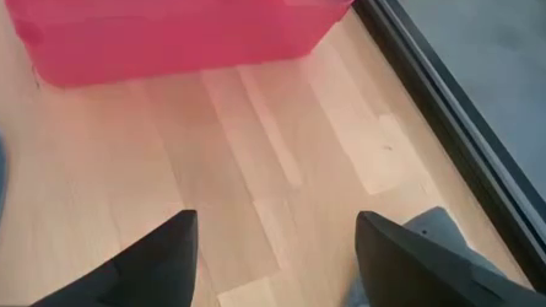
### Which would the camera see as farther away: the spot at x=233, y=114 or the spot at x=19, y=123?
the spot at x=233, y=114

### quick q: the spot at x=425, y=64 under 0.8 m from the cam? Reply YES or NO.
YES

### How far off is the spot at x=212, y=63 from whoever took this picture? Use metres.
0.323 m

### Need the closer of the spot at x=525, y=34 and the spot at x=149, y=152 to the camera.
the spot at x=149, y=152

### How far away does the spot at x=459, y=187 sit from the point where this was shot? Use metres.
0.353 m

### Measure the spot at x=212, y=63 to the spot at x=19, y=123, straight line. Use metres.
0.149 m

